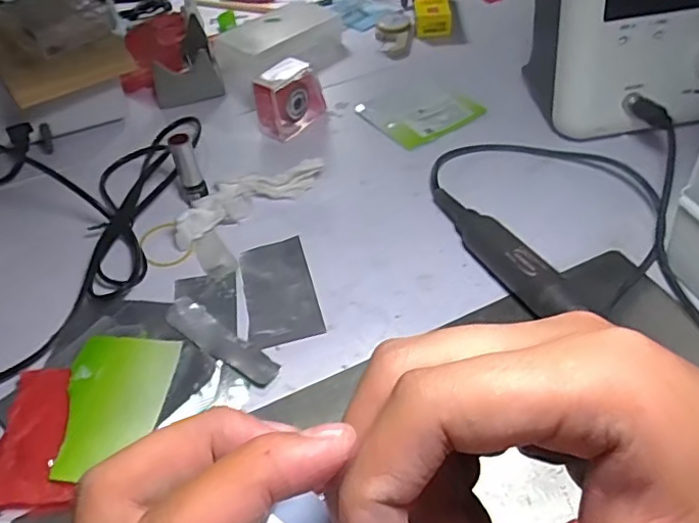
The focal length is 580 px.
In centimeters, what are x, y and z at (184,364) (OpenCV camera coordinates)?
(-9.9, 6.2, 34.9)

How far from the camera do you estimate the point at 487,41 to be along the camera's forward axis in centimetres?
60.0

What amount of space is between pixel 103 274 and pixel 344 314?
17.0 centimetres

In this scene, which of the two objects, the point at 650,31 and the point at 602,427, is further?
the point at 650,31

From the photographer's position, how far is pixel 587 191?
0.429 m

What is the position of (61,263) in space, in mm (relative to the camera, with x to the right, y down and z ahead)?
(-206, 1, 416)

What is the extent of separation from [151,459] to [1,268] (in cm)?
32.9

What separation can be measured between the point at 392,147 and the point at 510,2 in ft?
0.952

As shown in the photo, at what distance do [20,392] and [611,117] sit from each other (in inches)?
17.66

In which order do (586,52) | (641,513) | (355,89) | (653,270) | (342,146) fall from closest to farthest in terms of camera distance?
(641,513), (653,270), (586,52), (342,146), (355,89)

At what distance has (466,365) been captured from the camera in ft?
0.461

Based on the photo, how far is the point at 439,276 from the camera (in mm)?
391

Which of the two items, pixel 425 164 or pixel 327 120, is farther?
pixel 327 120

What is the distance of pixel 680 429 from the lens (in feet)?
0.433

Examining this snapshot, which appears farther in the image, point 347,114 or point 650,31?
point 347,114

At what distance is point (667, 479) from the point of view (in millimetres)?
128

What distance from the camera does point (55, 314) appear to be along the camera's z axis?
0.384 metres

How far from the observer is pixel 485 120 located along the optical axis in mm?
505

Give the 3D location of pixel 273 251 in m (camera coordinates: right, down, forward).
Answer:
(-0.054, -0.007, 0.416)

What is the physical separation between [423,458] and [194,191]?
1.158 ft

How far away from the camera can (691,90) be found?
438 millimetres

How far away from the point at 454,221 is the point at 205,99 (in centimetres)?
29.0

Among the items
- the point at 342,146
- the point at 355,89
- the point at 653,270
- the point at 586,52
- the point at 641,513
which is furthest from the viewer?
the point at 355,89
